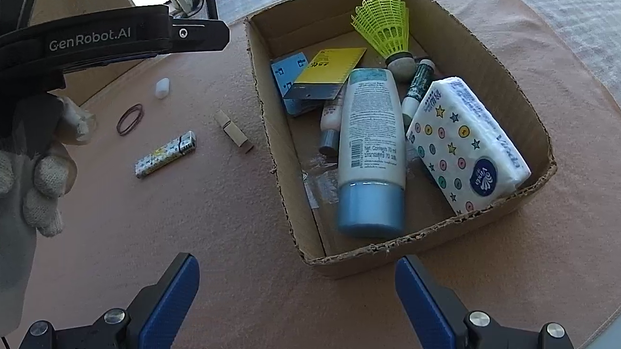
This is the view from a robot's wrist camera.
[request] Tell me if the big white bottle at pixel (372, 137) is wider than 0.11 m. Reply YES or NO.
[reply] NO
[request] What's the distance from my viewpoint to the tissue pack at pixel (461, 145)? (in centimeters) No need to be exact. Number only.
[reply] 14
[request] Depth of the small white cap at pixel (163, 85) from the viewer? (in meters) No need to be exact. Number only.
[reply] 0.36
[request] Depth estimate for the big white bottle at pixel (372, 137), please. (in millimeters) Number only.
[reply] 196
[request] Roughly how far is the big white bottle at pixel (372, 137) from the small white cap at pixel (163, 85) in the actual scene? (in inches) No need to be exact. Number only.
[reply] 12
